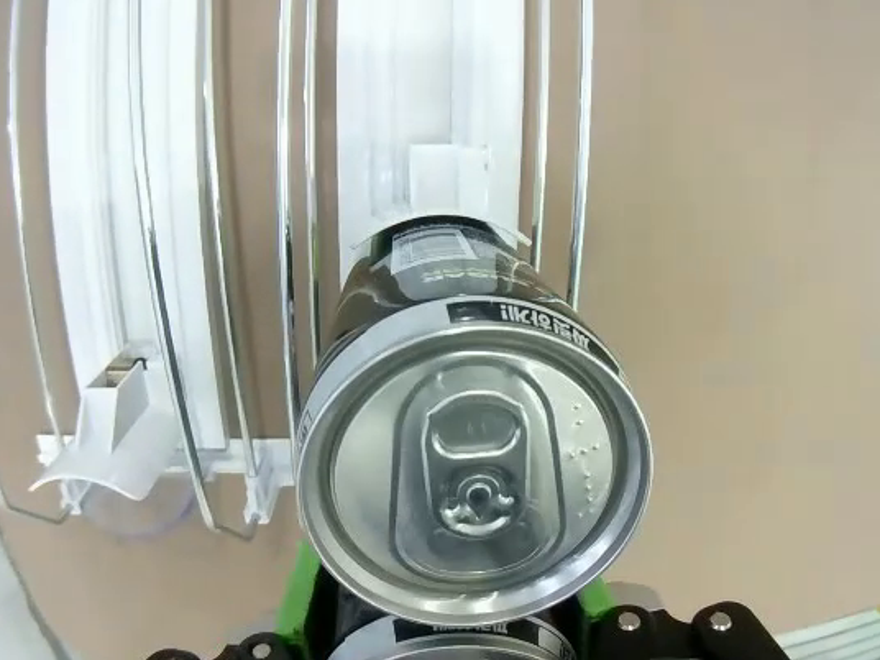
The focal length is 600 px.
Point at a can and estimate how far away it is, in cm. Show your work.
Location: (473, 444)
Opposite edges: (322, 556), (578, 320)
Span in the image = √((578 - 322)² + (556 - 320)²) = 348 px
Actual span ≈ 5.4 cm
Depth = focal length × actual span / span in the image = 600 × 5.4 / 348 = 9.3 cm
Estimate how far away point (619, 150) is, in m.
0.206
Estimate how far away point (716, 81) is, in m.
0.194
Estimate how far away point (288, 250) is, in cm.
21.5
